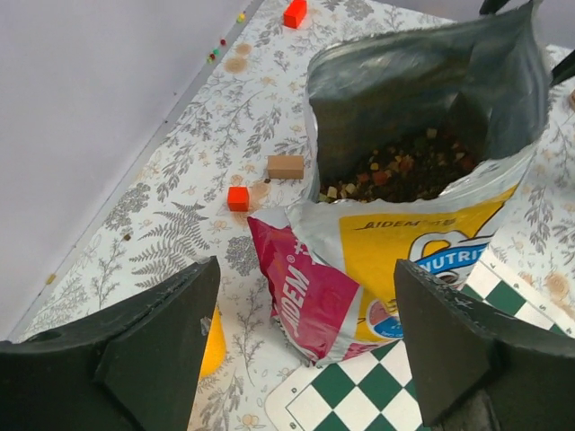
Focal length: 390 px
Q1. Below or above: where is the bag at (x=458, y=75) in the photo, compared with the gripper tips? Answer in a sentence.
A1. The bag at (x=458, y=75) appears above the gripper tips in the photo.

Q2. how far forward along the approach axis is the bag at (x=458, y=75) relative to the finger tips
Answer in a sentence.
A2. The fingertips would draw even with the bag at (x=458, y=75) after a forward move of 0.211 meters.

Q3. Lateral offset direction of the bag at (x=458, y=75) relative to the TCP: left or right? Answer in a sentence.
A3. Aligning the TCP with the bag at (x=458, y=75) requires a shift to the right.

